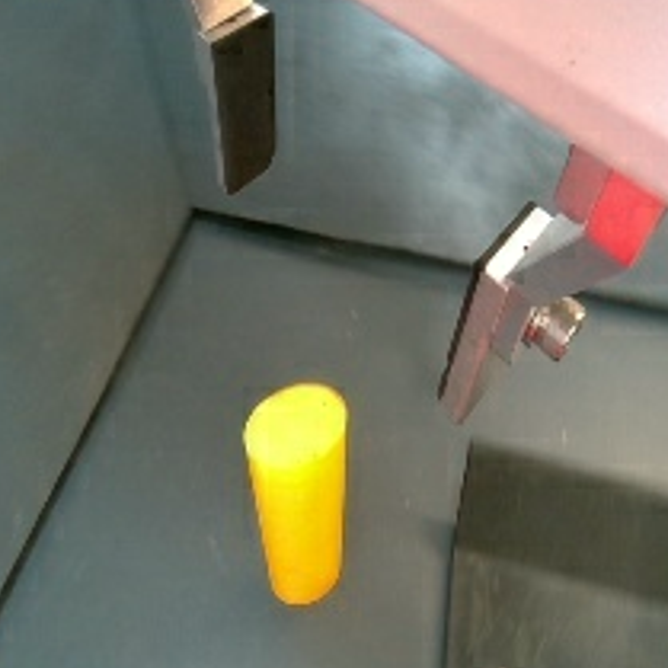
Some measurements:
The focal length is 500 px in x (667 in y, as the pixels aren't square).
**what is distance of point 528,369 to the camera
In centimetres, please.**
30.4 centimetres

**what depth is point 180,196 at
In centimetres, please.**
36.1 centimetres

**Depth reading at point 103,183, in centimetres?**
31.4 centimetres

**Tell me the distance between the camera and point 349,624. In centimetres, please.**
22.9 centimetres

**Which of these is closer to the viewer: point 420,215 or point 500,413?**
point 500,413

